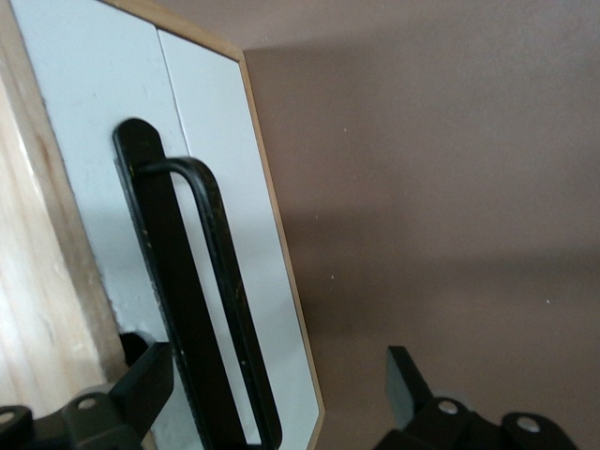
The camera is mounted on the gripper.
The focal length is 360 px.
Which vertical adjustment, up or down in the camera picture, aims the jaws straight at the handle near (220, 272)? up
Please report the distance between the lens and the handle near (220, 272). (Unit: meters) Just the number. 0.163
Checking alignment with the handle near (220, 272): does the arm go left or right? left
